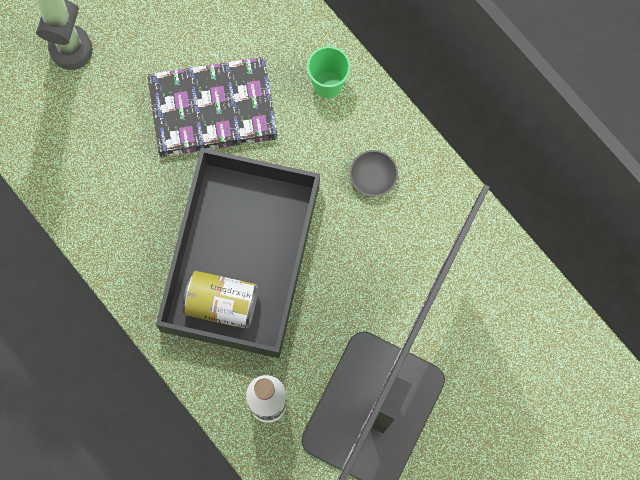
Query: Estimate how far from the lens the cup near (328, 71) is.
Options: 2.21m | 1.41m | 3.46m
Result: 2.21m
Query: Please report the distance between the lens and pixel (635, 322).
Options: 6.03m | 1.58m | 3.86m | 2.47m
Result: 2.47m
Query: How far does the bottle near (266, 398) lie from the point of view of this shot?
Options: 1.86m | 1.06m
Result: 1.86m
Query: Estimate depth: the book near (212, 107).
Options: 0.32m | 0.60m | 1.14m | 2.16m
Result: 2.16m
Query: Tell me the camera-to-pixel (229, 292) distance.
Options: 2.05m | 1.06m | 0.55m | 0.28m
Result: 2.05m
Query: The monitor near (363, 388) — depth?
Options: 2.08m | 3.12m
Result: 2.08m
